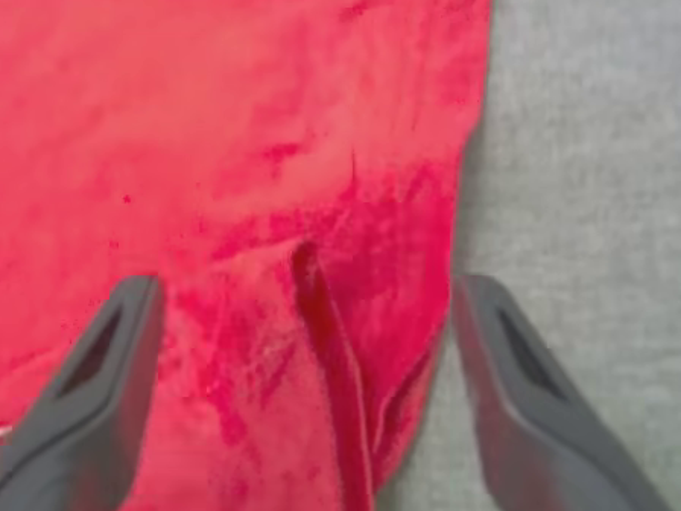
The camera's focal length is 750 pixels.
What's the z-distance of the spot at column 382, row 361 from the camera (cm)? Return JSON.
Answer:
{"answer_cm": 14.1}
What's the z-distance of the spot at column 242, row 64 from the camera (cm)? Return JSON.
Answer:
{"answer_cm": 17.4}
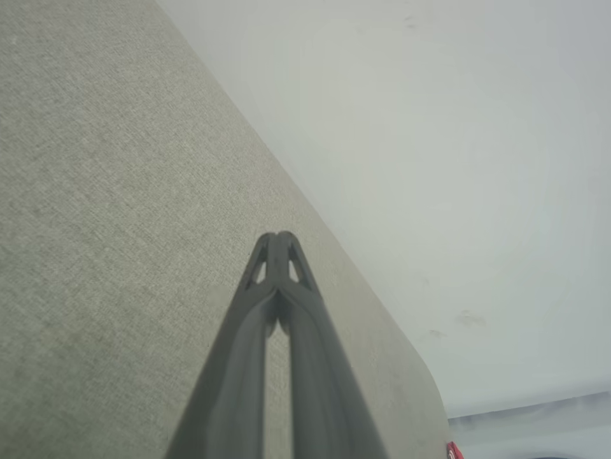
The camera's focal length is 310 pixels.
What's the z-distance of the spot at column 365, row 75 from the camera (cm)? Return JSON.
Answer:
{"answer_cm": 54.2}
What's the z-distance of the spot at column 521, row 442 from the camera (cm)? Return JSON.
Answer:
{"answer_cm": 95.4}
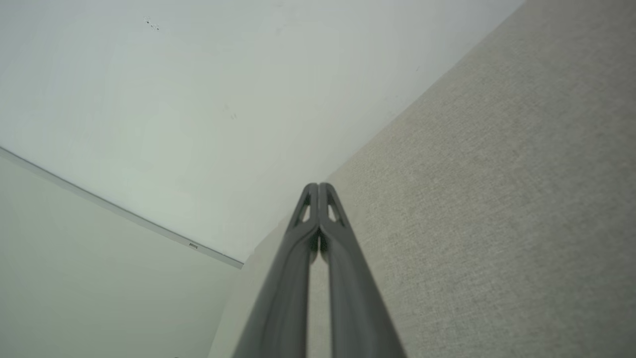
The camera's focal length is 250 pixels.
What's the z-distance of the spot at column 481, row 236 from the camera (cm)? Return JSON.
Answer:
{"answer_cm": 18.4}
What's the z-distance of the spot at column 524, row 315 from the camera (cm)? Return JSON.
Answer:
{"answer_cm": 14.1}
